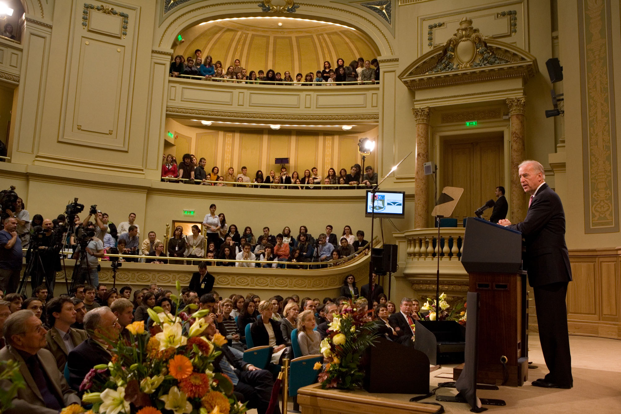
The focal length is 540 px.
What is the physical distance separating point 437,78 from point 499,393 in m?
9.56

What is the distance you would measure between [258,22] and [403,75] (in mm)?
4885

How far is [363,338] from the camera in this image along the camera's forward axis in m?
2.81

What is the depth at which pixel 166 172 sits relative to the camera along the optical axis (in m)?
12.8

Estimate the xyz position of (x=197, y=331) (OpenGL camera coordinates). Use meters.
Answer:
(-0.37, -0.41, -1.79)

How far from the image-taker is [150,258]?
9.73 metres

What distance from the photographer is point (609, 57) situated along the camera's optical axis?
25.2ft

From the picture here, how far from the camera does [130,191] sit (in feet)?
39.6

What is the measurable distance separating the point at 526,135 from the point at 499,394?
9263mm

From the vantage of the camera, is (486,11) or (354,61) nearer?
(486,11)

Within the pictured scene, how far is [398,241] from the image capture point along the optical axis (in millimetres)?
10930

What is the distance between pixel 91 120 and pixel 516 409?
37.9ft

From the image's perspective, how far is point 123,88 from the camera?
1241cm

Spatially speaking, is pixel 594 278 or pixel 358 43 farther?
pixel 358 43

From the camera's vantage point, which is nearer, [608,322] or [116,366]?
[116,366]

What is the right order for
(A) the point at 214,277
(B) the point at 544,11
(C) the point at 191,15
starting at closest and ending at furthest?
(A) the point at 214,277 → (B) the point at 544,11 → (C) the point at 191,15

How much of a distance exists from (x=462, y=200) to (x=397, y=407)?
10.5m

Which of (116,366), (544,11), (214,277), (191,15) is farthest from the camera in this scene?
(191,15)

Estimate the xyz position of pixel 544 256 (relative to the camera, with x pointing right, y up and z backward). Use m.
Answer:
(1.30, -0.27, -3.02)

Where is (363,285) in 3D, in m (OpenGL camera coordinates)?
(0.97, -1.44, -9.98)

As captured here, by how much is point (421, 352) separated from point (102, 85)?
1134 cm

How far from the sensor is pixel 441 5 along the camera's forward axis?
1216 cm

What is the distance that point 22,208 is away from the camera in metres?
9.23
